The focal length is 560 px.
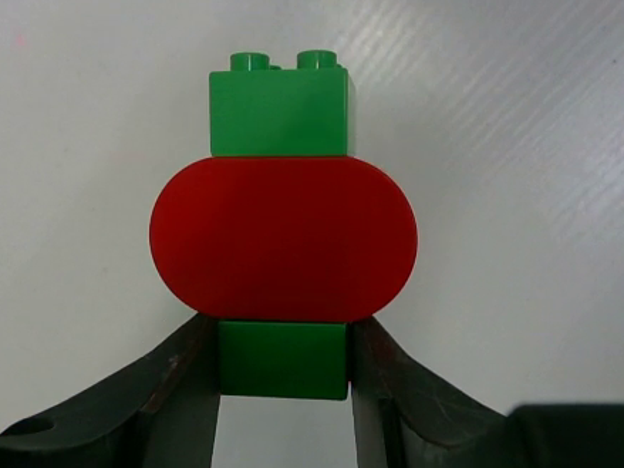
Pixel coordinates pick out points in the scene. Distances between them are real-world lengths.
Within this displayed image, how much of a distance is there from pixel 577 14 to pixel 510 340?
0.119 m

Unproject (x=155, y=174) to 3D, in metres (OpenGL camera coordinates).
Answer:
(-0.060, 0.023, -0.214)

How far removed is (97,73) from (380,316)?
0.464ft

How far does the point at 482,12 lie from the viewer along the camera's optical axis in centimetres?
19.0

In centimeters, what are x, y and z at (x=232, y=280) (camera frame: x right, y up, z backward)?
(-1.7, -1.0, -12.1)

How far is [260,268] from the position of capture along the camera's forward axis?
12.0cm

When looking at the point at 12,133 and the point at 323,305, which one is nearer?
the point at 323,305

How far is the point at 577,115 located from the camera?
0.641 ft

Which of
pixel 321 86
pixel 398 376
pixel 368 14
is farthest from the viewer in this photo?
pixel 368 14

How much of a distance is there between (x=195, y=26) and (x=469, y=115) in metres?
0.102

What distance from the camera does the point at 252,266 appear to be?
0.393 feet

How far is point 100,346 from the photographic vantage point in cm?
23.4

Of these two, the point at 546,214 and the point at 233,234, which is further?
the point at 546,214

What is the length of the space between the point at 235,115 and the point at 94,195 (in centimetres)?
12.3

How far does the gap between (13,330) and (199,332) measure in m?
0.153

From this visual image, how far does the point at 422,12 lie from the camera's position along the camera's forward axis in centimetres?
19.2

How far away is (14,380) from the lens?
24.2 centimetres

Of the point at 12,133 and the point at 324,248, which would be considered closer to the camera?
the point at 324,248

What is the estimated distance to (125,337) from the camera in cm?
23.2

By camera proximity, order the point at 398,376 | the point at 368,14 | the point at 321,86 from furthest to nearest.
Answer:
1. the point at 368,14
2. the point at 321,86
3. the point at 398,376

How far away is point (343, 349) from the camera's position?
4.86 inches

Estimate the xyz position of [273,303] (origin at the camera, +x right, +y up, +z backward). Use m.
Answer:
(-0.008, -0.015, -0.121)

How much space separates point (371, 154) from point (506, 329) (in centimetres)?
8.6
